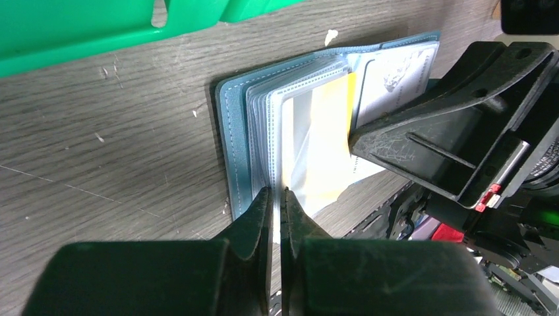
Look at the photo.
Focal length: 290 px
The range offset of pixel (287,45) beyond pixel (61,177) is 0.040 metres.
In camera coordinates, pixel (142,200) has a depth of 0.114 metres.
The estimated depth of pixel (392,59) from the camera is 0.160 metres.
Of pixel (335,249) and pixel (454,170), the more distant from the viewpoint is pixel (454,170).
